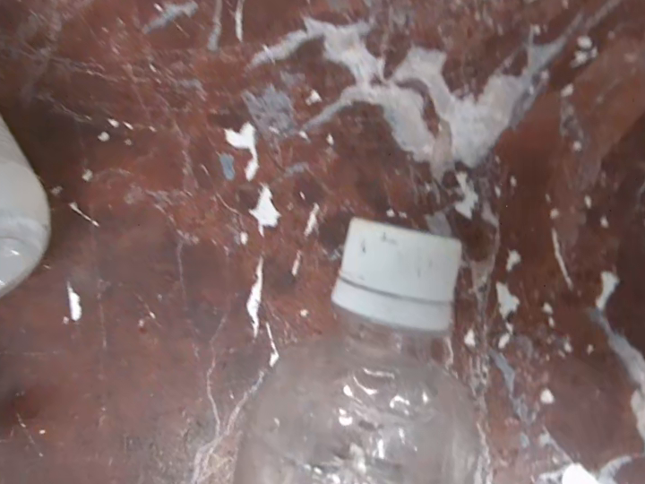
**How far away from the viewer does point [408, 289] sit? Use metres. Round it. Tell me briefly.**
Point [408, 289] appears at a camera distance of 0.14 m.

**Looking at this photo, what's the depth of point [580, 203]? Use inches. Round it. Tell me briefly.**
Point [580, 203] appears at a camera distance of 7 in.

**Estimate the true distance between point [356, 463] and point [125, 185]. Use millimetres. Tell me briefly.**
The vector from point [356, 463] to point [125, 185] has a length of 131 mm.

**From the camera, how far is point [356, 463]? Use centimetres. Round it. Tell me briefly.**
The z-distance from the camera to point [356, 463] is 14 cm.

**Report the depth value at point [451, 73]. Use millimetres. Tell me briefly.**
In this image, the depth of point [451, 73] is roughly 184 mm.

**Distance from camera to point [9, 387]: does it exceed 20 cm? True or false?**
true

